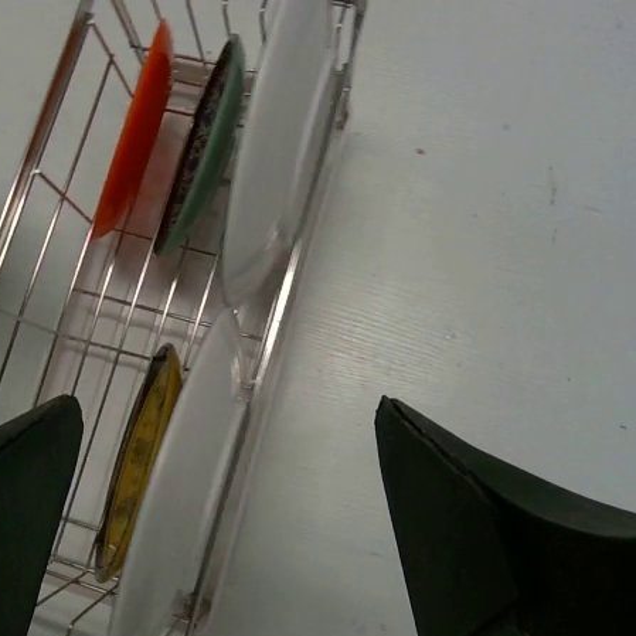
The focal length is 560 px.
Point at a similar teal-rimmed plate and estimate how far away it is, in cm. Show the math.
Position in the image: (204, 155)
Endpoints: (174, 250), (242, 46)
Span in pixels = √((242 - 174)² + (250 - 46)²) = 215 px
Real span ≈ 13.1 cm
Depth = focal length × real span / span in pixels = 560 × 13.1 / 215 = 34.1 cm
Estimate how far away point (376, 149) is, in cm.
46.3
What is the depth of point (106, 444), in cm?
43.9
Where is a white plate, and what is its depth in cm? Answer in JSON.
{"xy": [176, 510], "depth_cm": 24.1}
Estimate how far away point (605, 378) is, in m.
0.419
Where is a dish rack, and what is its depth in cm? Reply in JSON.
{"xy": [72, 312], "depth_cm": 46.6}
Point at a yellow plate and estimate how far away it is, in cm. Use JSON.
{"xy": [152, 411], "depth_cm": 41.0}
